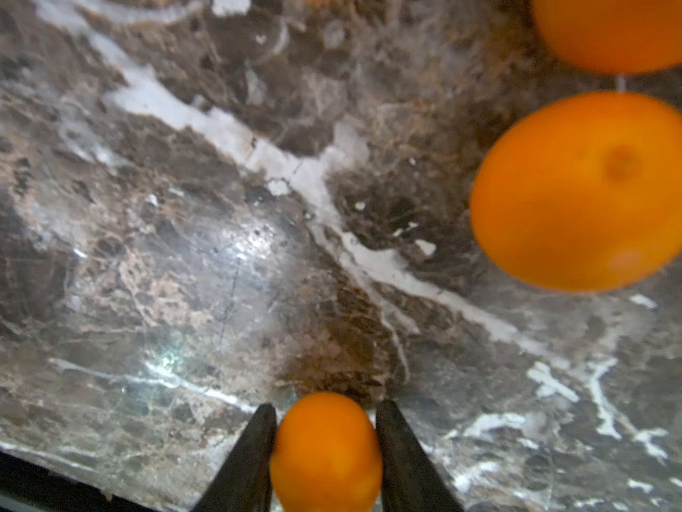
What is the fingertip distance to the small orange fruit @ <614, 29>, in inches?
The gap is 4.1in.
